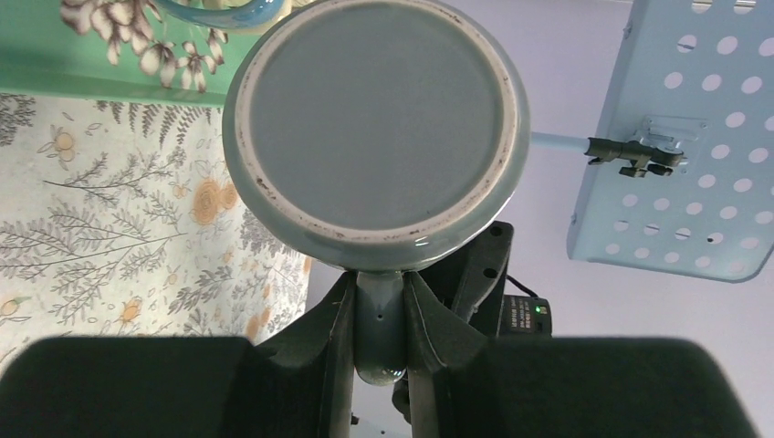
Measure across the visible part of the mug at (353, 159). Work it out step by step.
Real span ≈ 8.5 cm
Opposite edges: (231, 85), (476, 235)
Span in pixels = sqrt((476 - 231)^2 + (235 - 85)^2) = 287 px
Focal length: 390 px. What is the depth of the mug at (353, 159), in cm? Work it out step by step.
Depth = focal length * real span / span in pixels = 390 * 8.5 / 287 = 11.6 cm
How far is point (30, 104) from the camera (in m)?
0.200
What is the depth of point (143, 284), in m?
0.303
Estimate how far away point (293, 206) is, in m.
0.108
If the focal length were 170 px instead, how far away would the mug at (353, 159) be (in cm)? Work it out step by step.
Depth = focal length * real span / span in pixels = 170 * 8.5 / 287 = 5.0 cm
